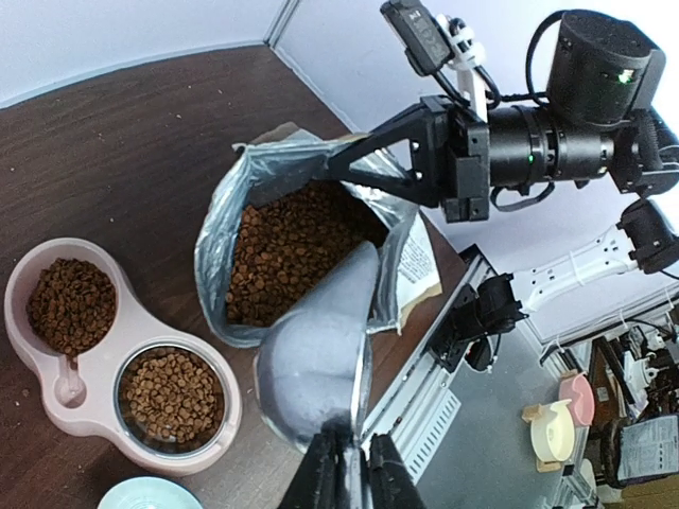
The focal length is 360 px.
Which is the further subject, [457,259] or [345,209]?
[457,259]

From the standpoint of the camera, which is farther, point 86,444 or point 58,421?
point 86,444

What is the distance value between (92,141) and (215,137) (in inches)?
7.94

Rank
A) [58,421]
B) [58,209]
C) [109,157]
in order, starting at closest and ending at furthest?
[58,421], [58,209], [109,157]

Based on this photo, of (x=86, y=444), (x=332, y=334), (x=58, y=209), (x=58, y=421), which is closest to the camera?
(x=332, y=334)

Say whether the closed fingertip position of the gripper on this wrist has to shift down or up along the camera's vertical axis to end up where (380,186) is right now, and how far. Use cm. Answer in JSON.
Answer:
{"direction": "up", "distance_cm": 10.8}

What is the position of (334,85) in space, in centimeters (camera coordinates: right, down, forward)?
(-3.3, -41.1, 75.0)

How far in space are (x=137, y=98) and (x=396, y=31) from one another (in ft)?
1.66

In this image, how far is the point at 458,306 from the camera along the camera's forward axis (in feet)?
2.06

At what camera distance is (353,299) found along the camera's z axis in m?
0.11

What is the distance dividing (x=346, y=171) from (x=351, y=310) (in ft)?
0.52

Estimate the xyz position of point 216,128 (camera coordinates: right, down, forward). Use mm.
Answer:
(-221, -227, 541)

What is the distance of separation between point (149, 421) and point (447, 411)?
435 mm

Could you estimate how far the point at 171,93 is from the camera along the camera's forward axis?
0.52m

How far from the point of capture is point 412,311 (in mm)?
590

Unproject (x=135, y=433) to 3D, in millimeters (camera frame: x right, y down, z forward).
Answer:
(-205, 162, 274)

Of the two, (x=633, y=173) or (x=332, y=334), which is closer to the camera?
(x=332, y=334)

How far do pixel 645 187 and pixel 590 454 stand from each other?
151.8 cm

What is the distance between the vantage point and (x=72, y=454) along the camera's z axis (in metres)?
0.25

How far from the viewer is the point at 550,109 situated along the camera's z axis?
0.654 feet

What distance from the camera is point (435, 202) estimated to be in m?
0.23

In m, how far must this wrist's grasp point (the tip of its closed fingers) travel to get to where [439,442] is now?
0.48

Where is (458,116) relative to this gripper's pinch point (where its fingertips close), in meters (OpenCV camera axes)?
(0.065, -0.142, 0.102)

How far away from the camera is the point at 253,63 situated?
674 millimetres

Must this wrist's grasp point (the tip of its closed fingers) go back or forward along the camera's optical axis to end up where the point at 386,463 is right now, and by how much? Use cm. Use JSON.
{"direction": "back", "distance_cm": 1.9}

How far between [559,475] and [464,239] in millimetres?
592

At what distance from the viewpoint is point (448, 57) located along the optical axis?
0.18m
